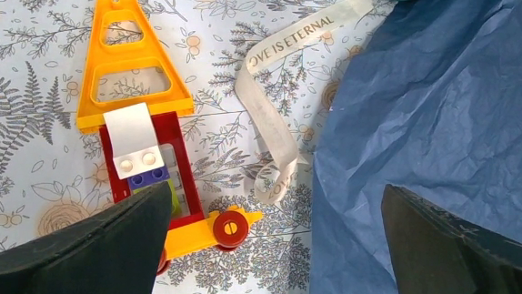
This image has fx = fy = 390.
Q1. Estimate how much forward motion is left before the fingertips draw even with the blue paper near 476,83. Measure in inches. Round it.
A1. 9 in or so.

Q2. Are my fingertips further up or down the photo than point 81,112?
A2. In the photo, the fingertips appear further down.

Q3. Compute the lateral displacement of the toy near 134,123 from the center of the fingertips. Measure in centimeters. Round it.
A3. Close to 11 cm left.

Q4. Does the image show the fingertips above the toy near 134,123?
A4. No.

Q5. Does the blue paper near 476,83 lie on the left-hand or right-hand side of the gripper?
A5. For the blue paper near 476,83, it's right.

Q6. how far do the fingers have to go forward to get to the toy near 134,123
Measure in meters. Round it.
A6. About 0.12 m, forward only.

